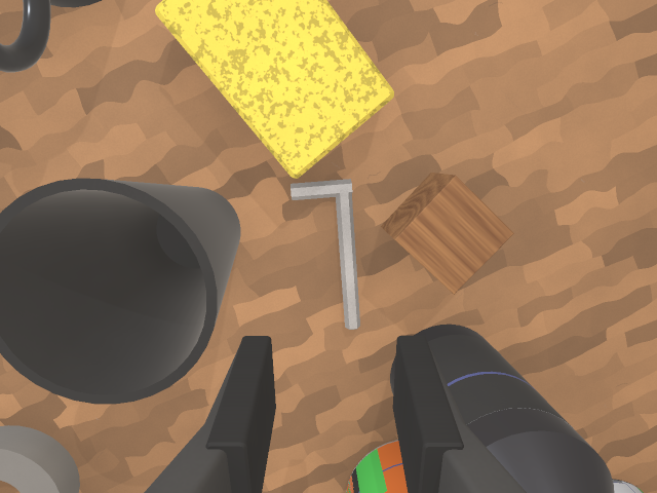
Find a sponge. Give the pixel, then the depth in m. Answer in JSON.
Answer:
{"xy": [282, 70], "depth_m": 0.185}

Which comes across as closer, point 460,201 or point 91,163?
point 460,201

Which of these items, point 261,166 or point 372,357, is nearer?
point 261,166

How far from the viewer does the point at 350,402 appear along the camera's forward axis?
25.3cm

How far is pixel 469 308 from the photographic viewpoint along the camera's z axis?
9.66 inches

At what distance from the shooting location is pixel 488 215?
0.195 m

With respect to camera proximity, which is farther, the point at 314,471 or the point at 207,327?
the point at 314,471

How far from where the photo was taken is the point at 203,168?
0.222 m

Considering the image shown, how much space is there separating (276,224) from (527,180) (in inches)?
5.38

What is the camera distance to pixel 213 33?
0.181m

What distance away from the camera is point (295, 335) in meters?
0.243

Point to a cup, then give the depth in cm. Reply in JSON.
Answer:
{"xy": [112, 285], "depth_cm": 17.5}

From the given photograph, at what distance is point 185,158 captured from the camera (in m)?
0.221

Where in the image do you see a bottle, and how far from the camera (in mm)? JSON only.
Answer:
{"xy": [513, 417], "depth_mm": 159}

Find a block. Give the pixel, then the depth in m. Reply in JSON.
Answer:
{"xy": [447, 229], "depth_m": 0.195}

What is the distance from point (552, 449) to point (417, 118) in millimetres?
158

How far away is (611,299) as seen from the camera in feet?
0.816

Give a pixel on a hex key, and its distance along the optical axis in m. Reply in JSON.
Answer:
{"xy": [345, 238], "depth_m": 0.226}

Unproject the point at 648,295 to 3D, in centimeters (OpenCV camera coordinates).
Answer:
(18.5, 2.8, 24.9)

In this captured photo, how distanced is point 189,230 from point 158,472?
20.7cm

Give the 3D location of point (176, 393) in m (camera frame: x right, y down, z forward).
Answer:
(-0.087, 0.084, 0.247)

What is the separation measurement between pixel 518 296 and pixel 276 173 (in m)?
0.152
